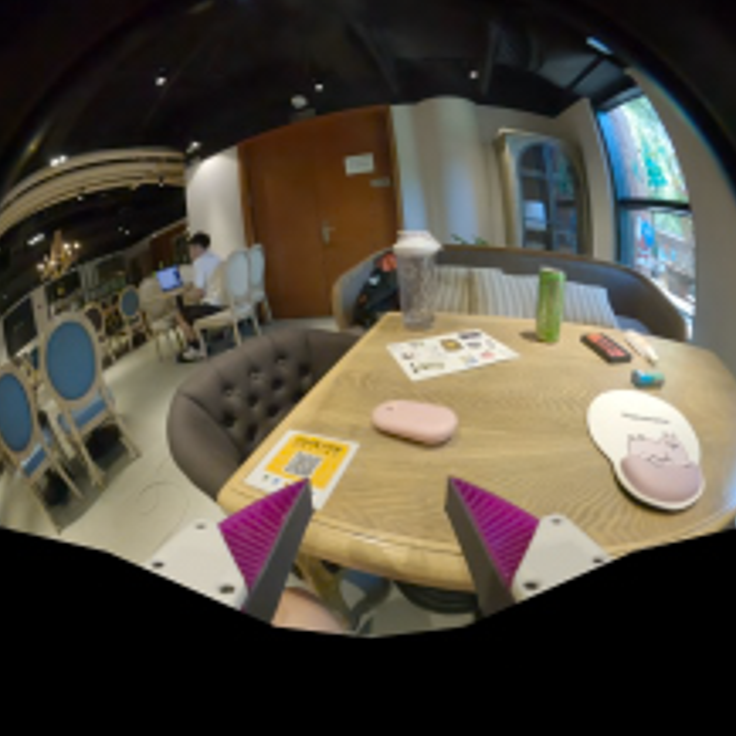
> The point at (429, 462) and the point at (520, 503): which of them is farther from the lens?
the point at (429, 462)
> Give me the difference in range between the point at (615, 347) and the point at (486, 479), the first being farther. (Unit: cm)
approximately 18.2 cm
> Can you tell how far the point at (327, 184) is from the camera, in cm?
approximately 281.5 cm
